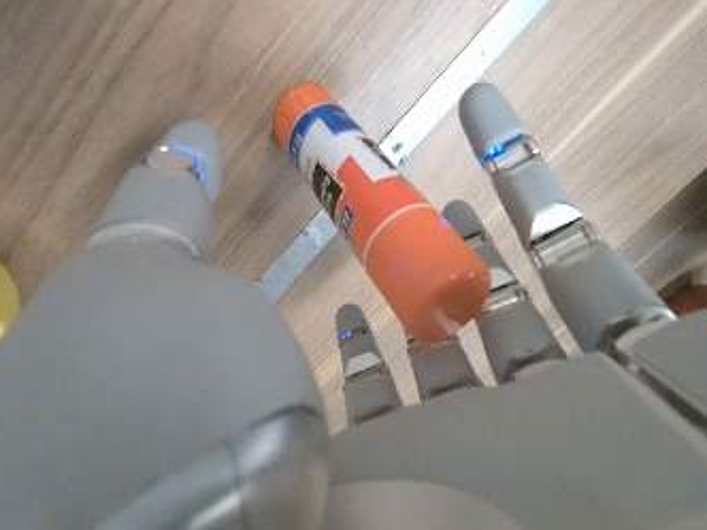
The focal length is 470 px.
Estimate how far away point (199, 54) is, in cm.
15.9
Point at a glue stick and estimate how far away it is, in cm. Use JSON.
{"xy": [429, 275], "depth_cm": 11.4}
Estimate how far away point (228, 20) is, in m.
0.157
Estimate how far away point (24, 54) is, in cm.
13.8
